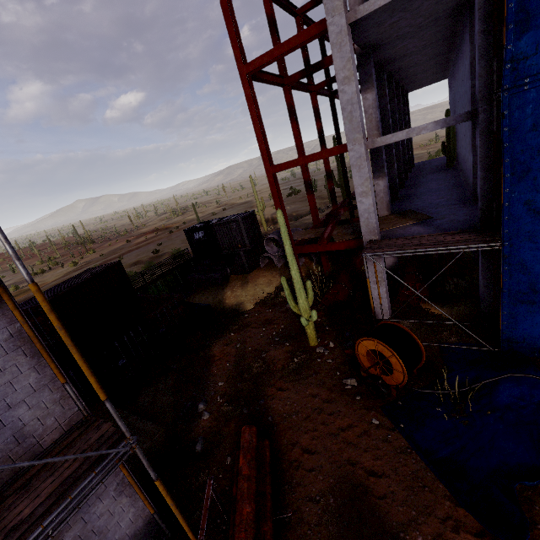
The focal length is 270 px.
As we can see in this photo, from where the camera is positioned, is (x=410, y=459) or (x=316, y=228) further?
(x=316, y=228)

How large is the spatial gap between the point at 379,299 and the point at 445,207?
19.5 ft

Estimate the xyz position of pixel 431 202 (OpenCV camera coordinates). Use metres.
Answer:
(8.85, -3.67, 14.79)

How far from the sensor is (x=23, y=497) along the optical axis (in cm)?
406

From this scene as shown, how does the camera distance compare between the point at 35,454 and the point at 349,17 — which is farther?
the point at 349,17

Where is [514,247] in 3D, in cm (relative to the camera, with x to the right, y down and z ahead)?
(706, -65, 780)

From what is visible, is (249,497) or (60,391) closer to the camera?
(60,391)

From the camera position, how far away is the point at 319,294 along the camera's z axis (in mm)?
15805

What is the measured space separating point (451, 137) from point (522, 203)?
61.6 ft

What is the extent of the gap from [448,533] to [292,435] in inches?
166

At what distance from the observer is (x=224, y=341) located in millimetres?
14516

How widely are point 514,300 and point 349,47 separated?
9.75 m

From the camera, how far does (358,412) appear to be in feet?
28.6

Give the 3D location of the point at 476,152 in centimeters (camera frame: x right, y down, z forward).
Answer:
(910, -519, 1191)

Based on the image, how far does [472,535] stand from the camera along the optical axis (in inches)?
216

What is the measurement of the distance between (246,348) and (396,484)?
8276mm

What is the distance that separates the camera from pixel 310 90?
664 inches

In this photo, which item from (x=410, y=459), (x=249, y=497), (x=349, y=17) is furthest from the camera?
(x=349, y=17)

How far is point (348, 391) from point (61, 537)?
8.11 metres

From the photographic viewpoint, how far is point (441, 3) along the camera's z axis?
962cm

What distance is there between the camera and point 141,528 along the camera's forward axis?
6.36m

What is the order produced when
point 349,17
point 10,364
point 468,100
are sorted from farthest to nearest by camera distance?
point 468,100 > point 349,17 > point 10,364

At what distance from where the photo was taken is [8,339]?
461cm
